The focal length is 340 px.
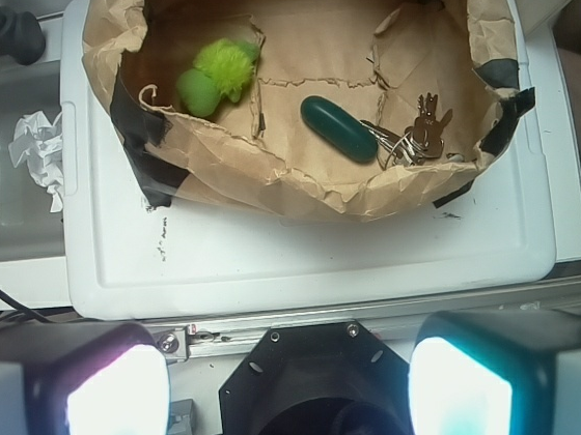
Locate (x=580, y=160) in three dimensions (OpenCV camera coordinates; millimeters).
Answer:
(259, -52, 294)

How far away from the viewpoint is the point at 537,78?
302 mm

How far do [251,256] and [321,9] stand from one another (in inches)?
8.85

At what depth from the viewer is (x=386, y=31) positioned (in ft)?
0.959

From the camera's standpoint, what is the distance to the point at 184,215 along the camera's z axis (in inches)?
10.90

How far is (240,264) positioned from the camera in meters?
0.275

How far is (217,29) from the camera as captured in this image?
0.293 meters

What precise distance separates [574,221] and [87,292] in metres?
0.420

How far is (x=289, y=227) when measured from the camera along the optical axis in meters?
0.279

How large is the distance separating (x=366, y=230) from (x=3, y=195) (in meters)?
0.316

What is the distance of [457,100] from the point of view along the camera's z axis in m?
0.288

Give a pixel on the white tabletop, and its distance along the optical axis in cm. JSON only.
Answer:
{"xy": [303, 266], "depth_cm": 27.7}

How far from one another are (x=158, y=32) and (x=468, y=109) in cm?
27.1

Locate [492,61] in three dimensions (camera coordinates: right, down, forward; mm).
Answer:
(113, -87, 188)

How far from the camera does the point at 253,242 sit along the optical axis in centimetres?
27.7
